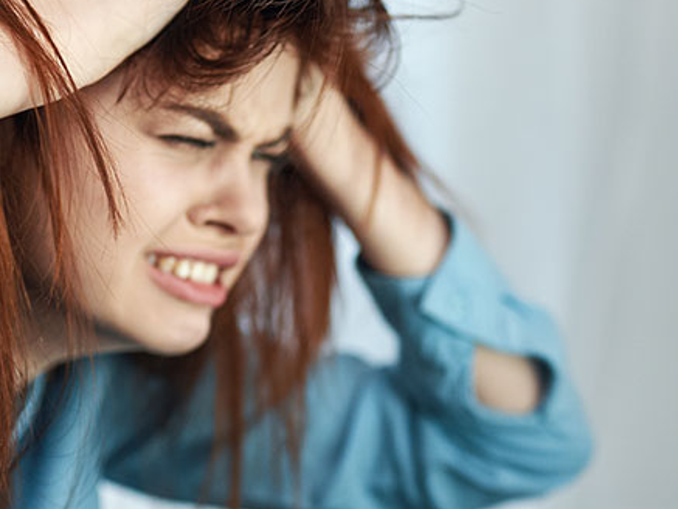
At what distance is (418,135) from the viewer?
1.78 meters

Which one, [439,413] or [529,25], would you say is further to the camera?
[529,25]

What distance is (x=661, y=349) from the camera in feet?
6.03

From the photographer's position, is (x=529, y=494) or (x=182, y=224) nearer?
(x=182, y=224)

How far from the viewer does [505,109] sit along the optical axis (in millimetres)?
1765

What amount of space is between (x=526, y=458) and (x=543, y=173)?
2.16ft

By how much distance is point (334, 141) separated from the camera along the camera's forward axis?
99cm

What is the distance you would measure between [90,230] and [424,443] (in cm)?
41

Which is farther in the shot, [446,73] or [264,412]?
[446,73]

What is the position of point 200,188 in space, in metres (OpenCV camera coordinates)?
(-0.08, -0.04, 0.88)

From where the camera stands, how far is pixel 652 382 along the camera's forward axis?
1841 millimetres

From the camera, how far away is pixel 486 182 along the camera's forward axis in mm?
1761

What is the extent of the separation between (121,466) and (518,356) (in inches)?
13.1

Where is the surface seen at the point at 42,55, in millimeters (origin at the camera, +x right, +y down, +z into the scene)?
(-136, -92, 691)

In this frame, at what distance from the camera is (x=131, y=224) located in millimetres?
848

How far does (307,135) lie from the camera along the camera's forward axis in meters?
0.98

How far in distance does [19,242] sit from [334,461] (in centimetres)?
41

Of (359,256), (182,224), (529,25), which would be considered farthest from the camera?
(529,25)

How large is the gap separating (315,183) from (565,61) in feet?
2.63

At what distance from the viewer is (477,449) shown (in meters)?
1.15

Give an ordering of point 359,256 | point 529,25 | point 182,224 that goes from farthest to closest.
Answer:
point 529,25 → point 359,256 → point 182,224

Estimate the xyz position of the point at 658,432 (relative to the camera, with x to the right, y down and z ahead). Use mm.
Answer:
(412, 229, 1840)

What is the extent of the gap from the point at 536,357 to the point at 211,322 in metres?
0.26
